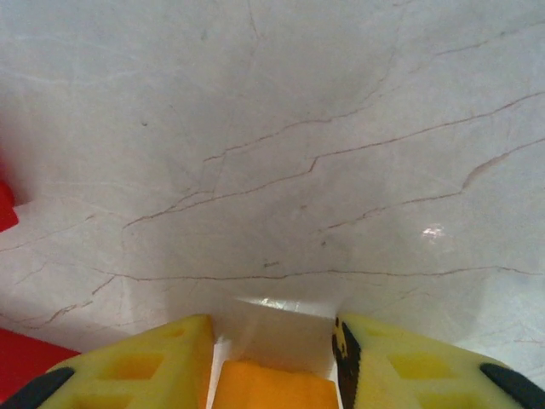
how far away is the orange lego at x=272, y=394 from the camera in this shot
Reply in plain English.
=> The camera is 8.9 centimeters from the orange lego at x=272, y=394.
How far is pixel x=329, y=124 from where the picture was taken? Reply in plain English.
=> About 7.3 centimeters.
For this image, determine the depth of pixel x=306, y=210. Reply in plain English.
=> 8.0 centimeters, roughly.
